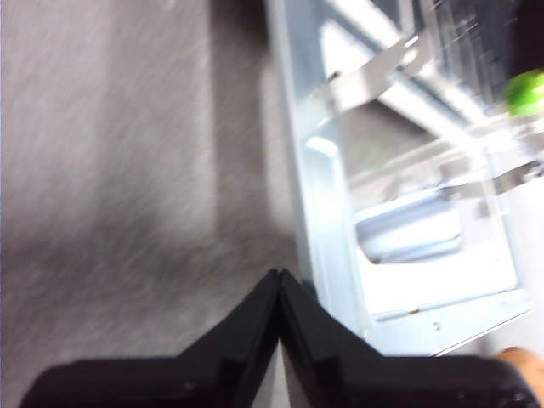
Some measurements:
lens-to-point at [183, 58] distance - 175 mm
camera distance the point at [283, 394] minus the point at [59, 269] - 57 mm
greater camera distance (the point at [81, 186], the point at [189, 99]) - The point at [189, 99]
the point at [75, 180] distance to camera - 130 mm
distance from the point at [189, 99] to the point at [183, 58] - 19 mm
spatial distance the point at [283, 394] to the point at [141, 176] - 116 mm
